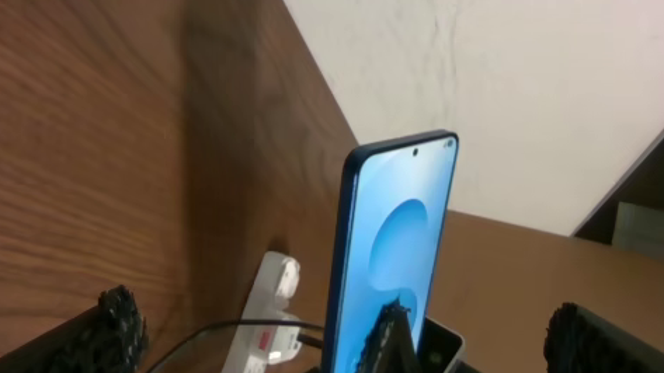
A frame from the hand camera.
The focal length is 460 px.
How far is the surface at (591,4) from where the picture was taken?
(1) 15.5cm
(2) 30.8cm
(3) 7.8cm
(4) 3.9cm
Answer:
(2) 30.8cm
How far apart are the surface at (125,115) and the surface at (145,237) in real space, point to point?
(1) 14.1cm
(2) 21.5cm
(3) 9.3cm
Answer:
(3) 9.3cm
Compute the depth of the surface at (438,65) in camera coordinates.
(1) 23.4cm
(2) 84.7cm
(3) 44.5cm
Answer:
(3) 44.5cm
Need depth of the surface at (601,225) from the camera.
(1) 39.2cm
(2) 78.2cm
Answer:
(2) 78.2cm
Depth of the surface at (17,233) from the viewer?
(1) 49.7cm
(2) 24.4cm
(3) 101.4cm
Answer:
(2) 24.4cm
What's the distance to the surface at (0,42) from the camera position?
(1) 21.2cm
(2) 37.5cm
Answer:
(1) 21.2cm
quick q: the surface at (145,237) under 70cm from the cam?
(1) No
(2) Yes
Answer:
(2) Yes
